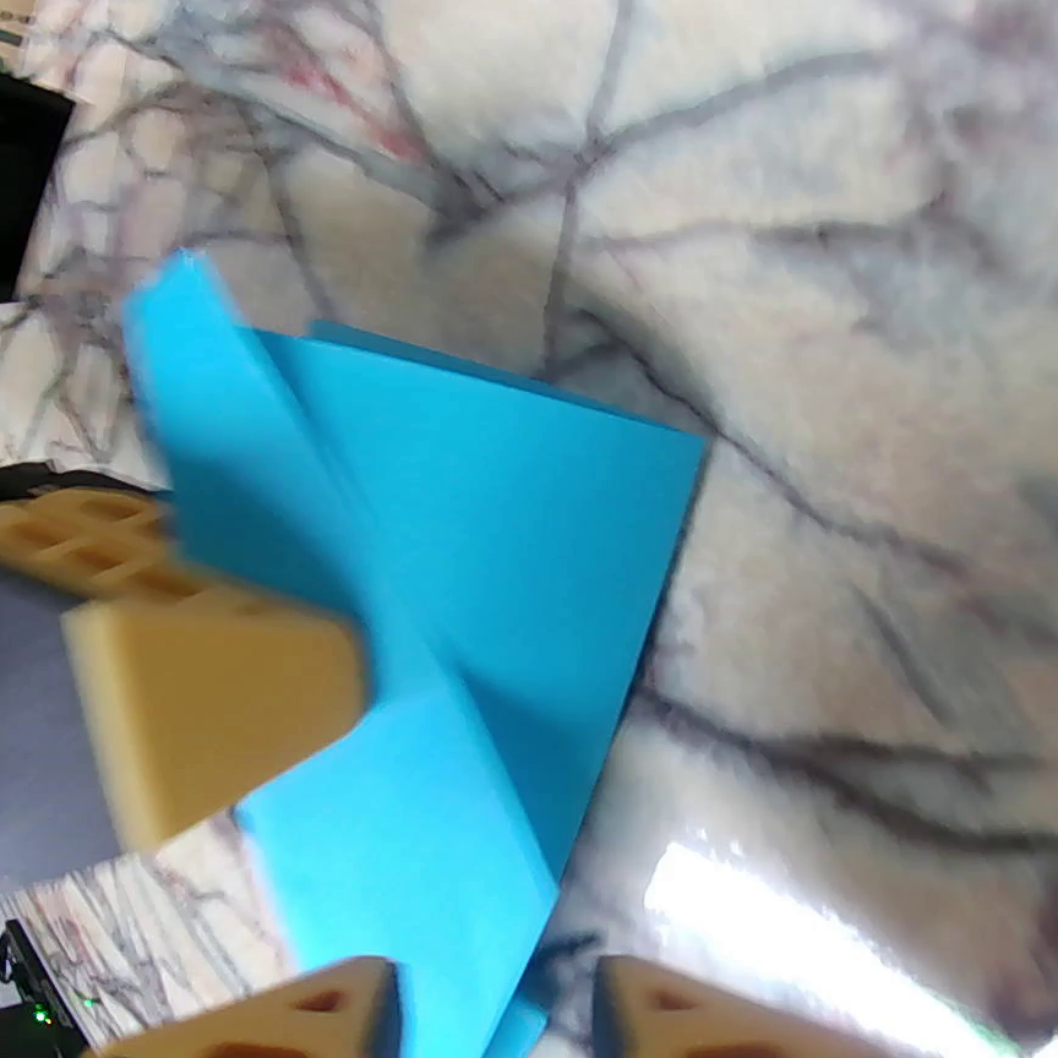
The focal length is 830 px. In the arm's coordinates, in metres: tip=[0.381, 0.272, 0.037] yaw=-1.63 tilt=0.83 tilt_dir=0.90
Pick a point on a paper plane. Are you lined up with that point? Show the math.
Paper plane: at (480, 577)
Spot straight below the gripper: (673, 892)
Error right in the picture ~ -0.018 m
Error up in the picture ~ 0.048 m
Picture right, in the arm's axes = (cos(yaw), sin(yaw)) = (cos(-1.63), sin(-1.63)) = (-0.059, -0.998)
Picture up, in the arm's axes = (-sin(yaw), cos(yaw)) = (0.998, -0.059)
Move = error right * picture right + error up * picture up = -0.018 * (-0.059, -0.998) + 0.048 * (0.998, -0.059) = (0.049, 0.015) m
Target = tip + move = (0.381, 0.272) + (0.049, 0.015) = (0.430, 0.287) m
Distance to move = sqrt(0.049**2 + 0.015**2) = 0.051 m
Lined up (within 0.02 m)? 0.051 >= 0.02, so no
